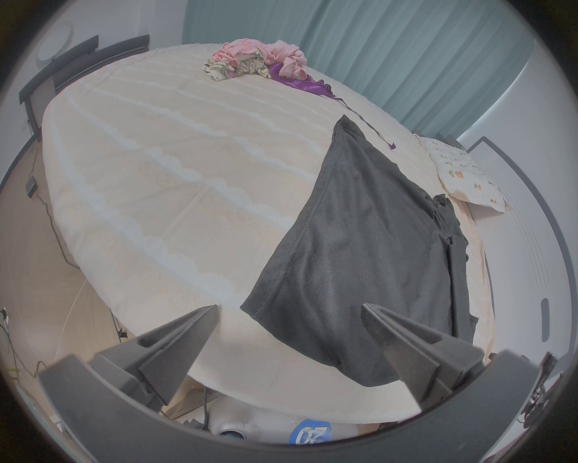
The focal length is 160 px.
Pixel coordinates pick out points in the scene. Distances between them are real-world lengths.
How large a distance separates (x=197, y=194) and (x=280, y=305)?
0.381 feet

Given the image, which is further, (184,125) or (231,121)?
(231,121)

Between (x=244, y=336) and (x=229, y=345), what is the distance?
1.2 centimetres

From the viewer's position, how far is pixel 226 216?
0.13 m

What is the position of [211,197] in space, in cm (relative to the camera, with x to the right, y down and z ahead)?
(-6.9, -3.1, 13.0)

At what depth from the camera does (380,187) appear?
21.5 cm

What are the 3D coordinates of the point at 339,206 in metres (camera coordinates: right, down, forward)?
(0.057, -0.028, 0.169)

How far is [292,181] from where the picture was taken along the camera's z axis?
17.1cm

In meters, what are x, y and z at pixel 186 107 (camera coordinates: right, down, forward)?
(-0.160, -0.193, 0.176)

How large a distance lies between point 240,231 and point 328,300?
0.09m

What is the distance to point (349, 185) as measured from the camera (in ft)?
0.63

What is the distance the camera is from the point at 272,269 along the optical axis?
0.12 metres

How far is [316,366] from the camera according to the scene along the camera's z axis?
0.319 feet

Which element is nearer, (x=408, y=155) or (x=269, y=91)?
(x=269, y=91)

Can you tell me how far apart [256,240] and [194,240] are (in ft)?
0.16

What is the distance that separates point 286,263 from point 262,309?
0.128ft

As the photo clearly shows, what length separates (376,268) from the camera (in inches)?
5.85

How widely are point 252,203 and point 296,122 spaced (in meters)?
0.20

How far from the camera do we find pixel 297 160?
7.56 inches

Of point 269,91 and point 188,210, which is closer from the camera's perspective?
point 188,210

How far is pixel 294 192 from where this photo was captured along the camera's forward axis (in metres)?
0.17

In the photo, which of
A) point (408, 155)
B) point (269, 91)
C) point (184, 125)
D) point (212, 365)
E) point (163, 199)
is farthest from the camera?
point (408, 155)

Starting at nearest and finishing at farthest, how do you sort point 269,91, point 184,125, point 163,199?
1. point 163,199
2. point 184,125
3. point 269,91
